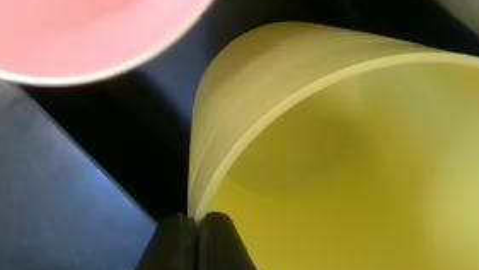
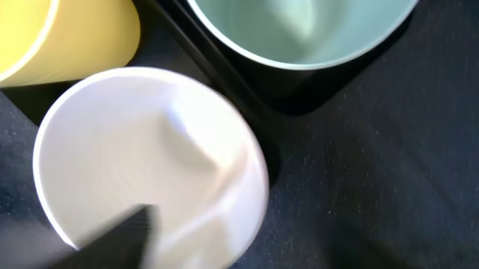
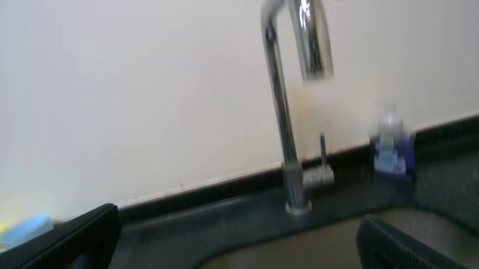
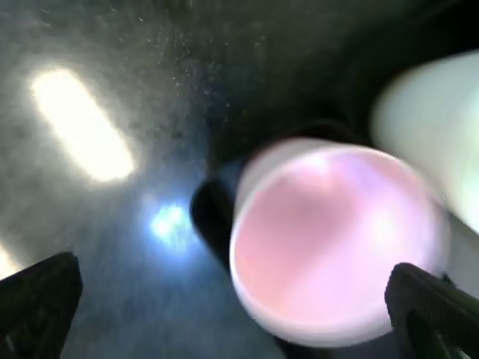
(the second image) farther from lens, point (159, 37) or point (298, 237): point (298, 237)
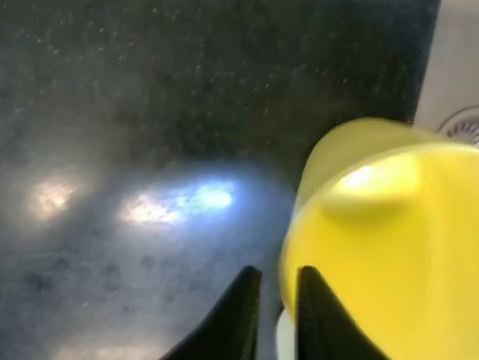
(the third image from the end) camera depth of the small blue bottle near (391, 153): 18 in
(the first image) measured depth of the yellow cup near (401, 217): 6 in
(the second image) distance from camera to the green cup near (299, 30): 6 in
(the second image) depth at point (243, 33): 6 in
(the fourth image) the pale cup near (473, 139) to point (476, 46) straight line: 5 in
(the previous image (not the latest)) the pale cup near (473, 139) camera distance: 5 in
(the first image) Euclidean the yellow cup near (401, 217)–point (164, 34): 3 in
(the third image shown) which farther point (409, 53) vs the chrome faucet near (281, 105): point (409, 53)
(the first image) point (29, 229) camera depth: 9 in
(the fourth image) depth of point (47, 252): 8 in
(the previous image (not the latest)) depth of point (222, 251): 9 in
